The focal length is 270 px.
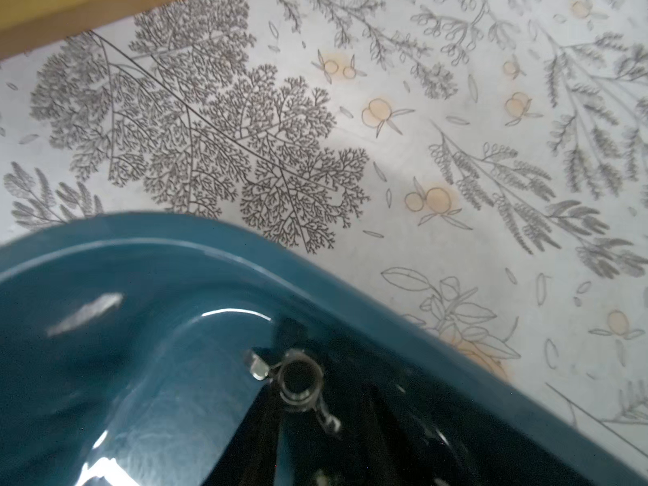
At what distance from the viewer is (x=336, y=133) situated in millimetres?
123

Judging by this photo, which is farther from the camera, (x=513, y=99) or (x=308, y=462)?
(x=513, y=99)

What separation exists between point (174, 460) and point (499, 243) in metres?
0.15

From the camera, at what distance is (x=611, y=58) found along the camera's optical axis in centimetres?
14.0

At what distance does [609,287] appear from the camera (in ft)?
0.39

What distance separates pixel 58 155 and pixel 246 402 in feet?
0.40

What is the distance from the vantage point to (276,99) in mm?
124

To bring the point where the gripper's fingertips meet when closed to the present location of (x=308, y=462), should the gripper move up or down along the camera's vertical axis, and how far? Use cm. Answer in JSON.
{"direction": "down", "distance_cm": 2.3}

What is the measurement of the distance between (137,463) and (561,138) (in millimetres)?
213

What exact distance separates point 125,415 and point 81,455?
0.02 meters

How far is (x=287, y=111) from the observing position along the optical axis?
123 mm

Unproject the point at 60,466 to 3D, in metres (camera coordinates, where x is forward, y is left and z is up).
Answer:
(0.084, 0.083, -0.065)

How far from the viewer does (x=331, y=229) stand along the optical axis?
4.55 inches

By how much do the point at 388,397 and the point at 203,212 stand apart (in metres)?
0.10

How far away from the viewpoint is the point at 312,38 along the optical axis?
13.0 cm

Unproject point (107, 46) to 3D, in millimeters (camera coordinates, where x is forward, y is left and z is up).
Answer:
(123, 99, 84)

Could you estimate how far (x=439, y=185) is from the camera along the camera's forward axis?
0.401 ft

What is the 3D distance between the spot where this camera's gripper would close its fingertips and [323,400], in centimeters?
0.6

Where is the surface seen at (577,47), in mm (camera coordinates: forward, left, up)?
(139, -127, 91)

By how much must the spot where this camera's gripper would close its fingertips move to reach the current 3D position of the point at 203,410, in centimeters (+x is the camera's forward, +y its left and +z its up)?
(0.1, 4.2, -0.5)

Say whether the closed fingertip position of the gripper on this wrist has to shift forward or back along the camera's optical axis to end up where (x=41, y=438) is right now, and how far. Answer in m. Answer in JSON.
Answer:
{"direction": "back", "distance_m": 0.020}

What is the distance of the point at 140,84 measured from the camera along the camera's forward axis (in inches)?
4.75

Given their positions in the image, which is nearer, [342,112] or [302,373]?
[302,373]

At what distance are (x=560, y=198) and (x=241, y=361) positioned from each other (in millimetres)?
151
